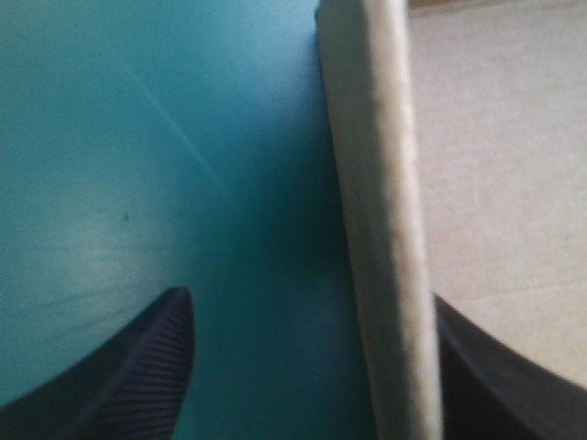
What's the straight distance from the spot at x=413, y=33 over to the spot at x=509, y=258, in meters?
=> 0.08 m
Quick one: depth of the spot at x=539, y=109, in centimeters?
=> 14 cm
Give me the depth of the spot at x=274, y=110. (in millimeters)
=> 148 mm
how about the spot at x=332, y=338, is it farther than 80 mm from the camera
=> yes
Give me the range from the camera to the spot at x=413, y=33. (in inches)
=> 6 in
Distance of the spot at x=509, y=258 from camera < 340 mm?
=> yes
